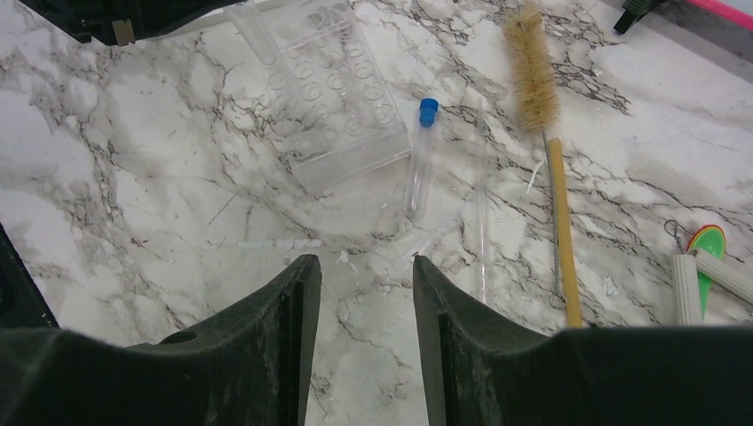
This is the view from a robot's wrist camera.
Q1. If the white cylinder at pixel (709, 265) slides right in the image, does the sideways gap between it and the brush at pixel (537, 102) get smaller?
A. yes
B. no
A1. B

Q2. If I'm looking into the lens and want the brush at pixel (537, 102) moved next to the white cylinder at pixel (709, 265), do I move it to my right or left?
A. left
B. right
A2. A

Q3. With a dark bar growing down from the image's top, would the brush at pixel (537, 102) stay uncovered longer than the white cylinder at pixel (709, 265)?
A. no
B. yes
A3. A

